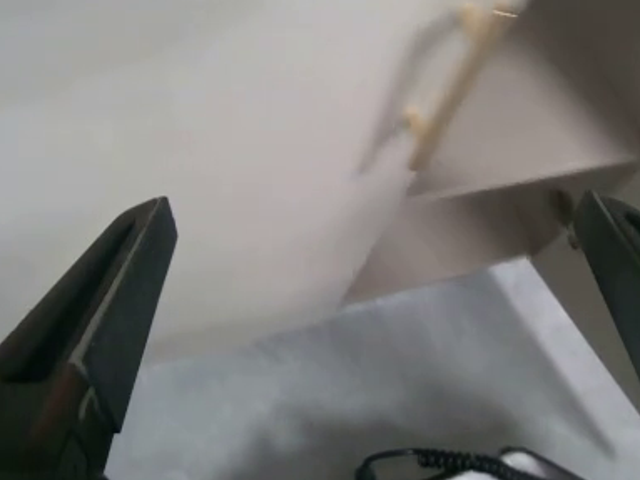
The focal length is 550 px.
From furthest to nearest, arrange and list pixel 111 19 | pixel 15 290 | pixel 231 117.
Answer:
pixel 15 290 > pixel 231 117 > pixel 111 19

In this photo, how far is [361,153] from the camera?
416 mm

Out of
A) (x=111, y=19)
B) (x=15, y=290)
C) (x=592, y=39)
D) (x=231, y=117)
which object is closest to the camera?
(x=111, y=19)

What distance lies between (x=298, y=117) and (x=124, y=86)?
0.11 meters

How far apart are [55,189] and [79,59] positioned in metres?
0.11

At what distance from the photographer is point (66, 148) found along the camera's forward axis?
31.0cm

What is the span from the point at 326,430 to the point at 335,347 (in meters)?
0.14

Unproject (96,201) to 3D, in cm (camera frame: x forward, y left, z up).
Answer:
(36.6, 14.8, 2.6)

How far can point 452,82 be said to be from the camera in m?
0.36

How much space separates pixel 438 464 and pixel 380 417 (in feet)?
0.81

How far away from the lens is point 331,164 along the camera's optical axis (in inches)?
16.46

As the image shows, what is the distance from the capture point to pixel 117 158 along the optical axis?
331 millimetres

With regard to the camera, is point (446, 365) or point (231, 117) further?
point (446, 365)

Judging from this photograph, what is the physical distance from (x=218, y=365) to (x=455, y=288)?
1.509ft

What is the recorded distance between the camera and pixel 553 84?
2.321 feet

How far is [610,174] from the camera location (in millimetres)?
758

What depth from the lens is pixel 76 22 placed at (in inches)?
9.33

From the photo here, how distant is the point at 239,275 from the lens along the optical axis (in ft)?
1.84

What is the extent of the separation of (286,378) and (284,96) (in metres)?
0.64

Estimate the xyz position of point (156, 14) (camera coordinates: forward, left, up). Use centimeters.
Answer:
(24.4, 7.3, 10.1)

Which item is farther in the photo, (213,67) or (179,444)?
(179,444)

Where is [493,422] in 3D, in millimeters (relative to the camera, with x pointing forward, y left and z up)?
(928, -299, -313)

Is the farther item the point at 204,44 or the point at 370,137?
the point at 370,137
